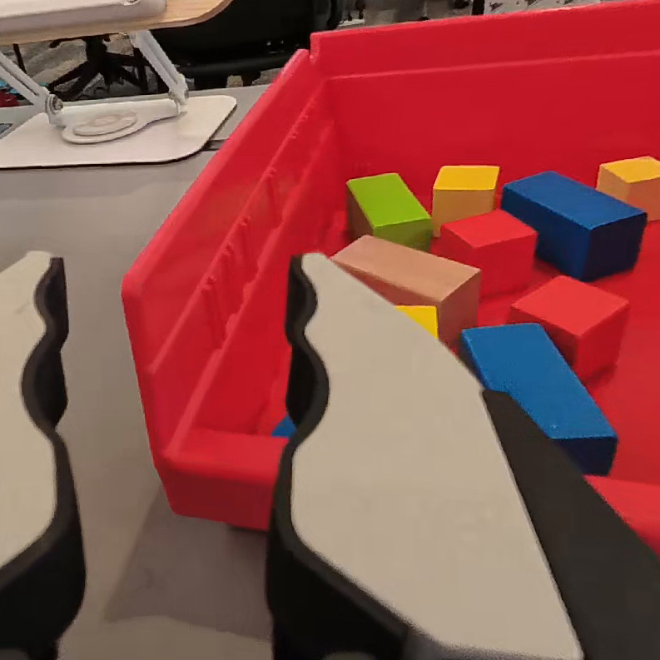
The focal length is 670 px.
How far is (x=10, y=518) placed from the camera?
6.7 centimetres

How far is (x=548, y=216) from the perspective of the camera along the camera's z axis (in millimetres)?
351

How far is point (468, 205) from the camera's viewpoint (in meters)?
0.378

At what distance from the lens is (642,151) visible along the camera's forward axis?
0.405 metres

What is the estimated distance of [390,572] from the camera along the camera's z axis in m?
0.072

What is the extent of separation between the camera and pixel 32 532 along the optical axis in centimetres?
6.7
